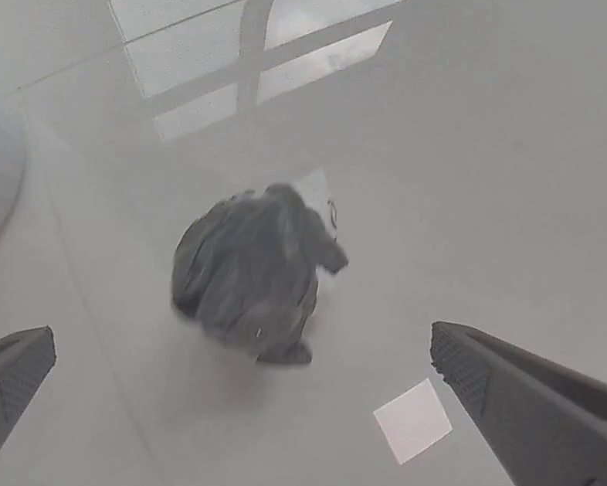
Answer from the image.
### Please determine whether the surface at x=222, y=452 is closer to the camera than the surface at x=357, y=55. Return a boolean.
True

### From the camera, how far is the surface at x=390, y=307?
About 341 mm.

### What's the range from the camera to the surface at x=161, y=372?
About 304 mm.

### How far does the surface at x=234, y=443 lie from the point of view of this shot?
About 309 mm.

